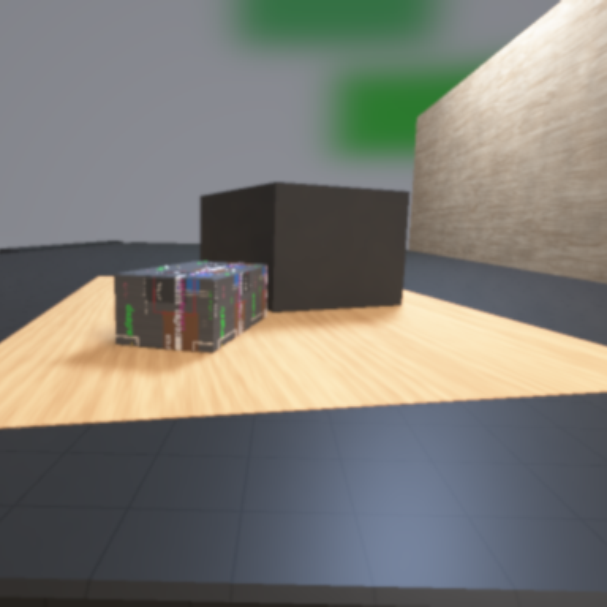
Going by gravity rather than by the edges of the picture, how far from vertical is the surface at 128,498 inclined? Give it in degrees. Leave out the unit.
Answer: 90
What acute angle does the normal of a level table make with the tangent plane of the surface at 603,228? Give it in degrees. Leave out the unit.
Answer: 0
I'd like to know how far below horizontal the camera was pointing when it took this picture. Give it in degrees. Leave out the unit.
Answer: 9
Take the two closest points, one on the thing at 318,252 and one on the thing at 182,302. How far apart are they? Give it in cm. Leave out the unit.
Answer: 1.9
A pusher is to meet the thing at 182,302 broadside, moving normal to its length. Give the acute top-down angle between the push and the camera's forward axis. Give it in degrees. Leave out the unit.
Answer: 80
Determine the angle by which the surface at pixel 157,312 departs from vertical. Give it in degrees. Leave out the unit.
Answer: 0
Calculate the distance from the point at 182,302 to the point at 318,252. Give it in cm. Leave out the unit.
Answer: 14.9
